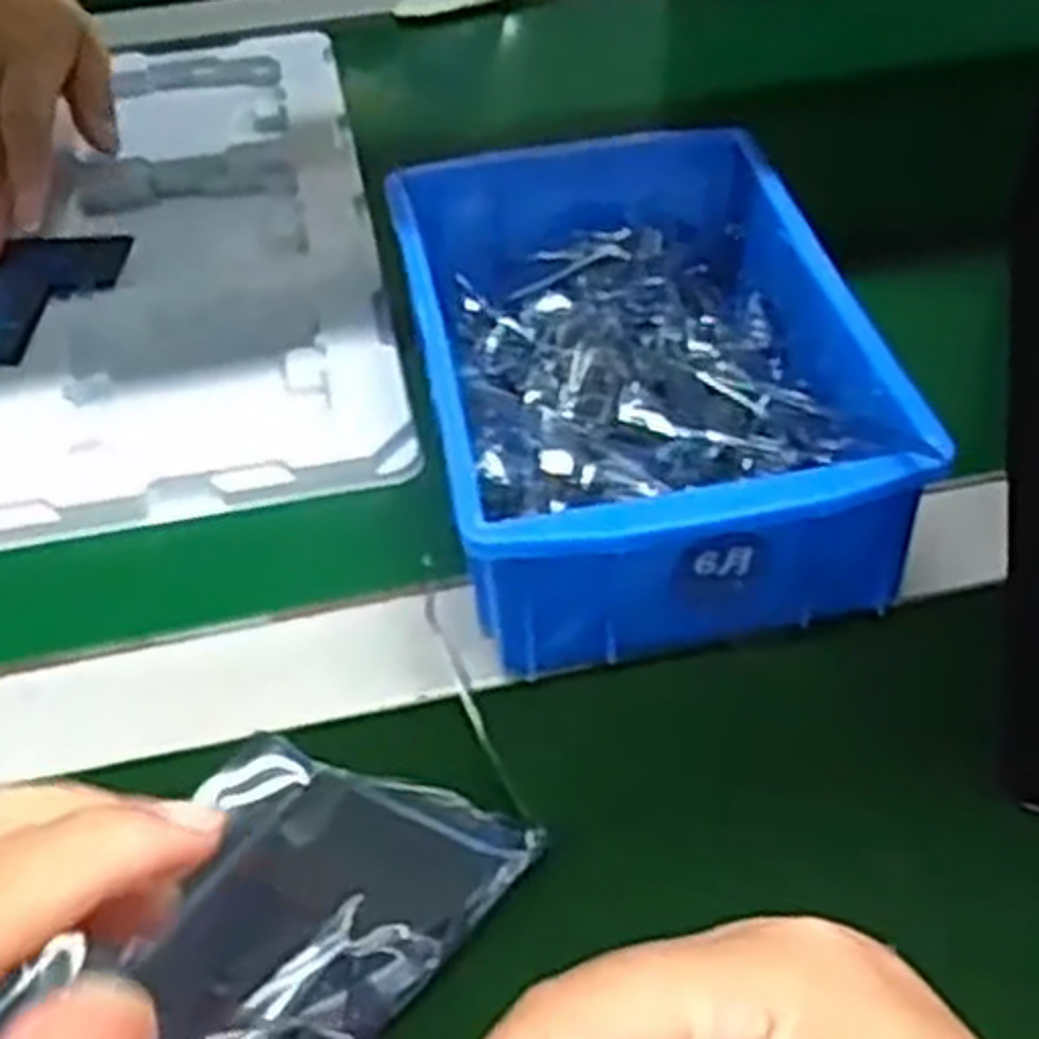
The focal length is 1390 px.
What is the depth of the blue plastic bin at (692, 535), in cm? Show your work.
Endpoints: (635, 134), (735, 636)
Real span ~ 16.4 cm
Apparent span = sqrt((735 - 635)**2 + (636 - 134)**2) = 512 px
Distance from the camera = focal length * real span / apparent span = 1390 * 16.4 / 512 = 44.5 cm
